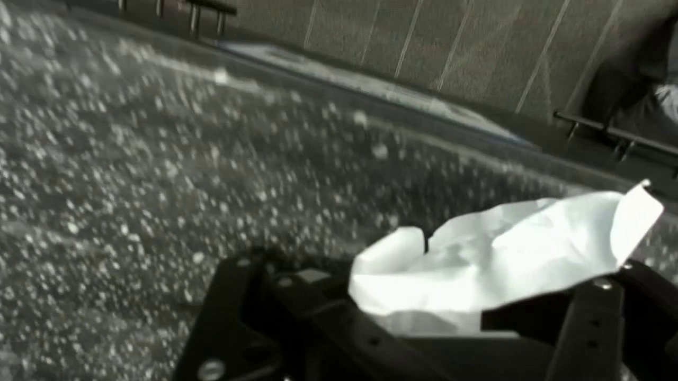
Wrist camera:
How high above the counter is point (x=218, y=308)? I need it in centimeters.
4.1
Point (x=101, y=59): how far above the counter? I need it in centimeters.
0.0
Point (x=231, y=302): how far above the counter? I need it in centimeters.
3.9
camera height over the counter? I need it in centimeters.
12.5
